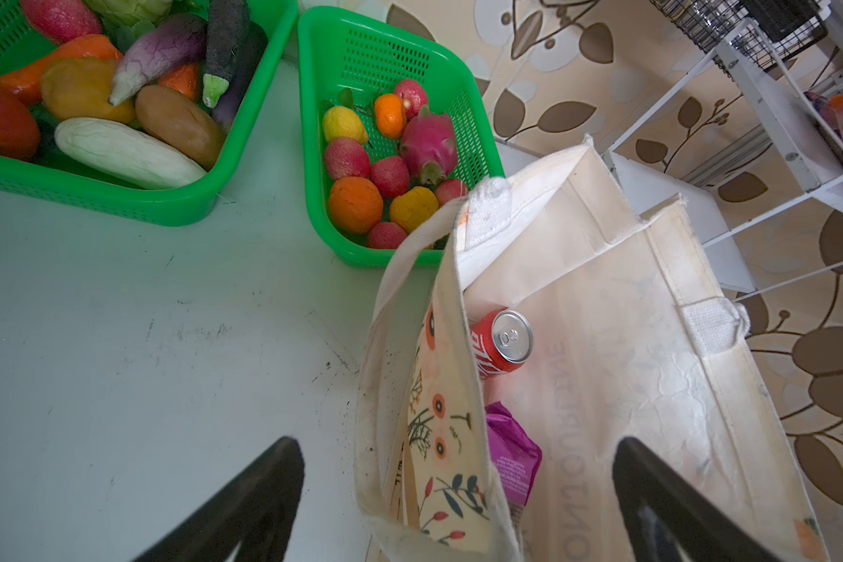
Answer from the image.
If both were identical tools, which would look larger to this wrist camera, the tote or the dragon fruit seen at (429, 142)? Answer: The tote
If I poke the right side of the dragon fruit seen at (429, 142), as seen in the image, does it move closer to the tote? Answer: No
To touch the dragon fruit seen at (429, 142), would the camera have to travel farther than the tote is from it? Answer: Yes
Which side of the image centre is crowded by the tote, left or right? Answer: Right
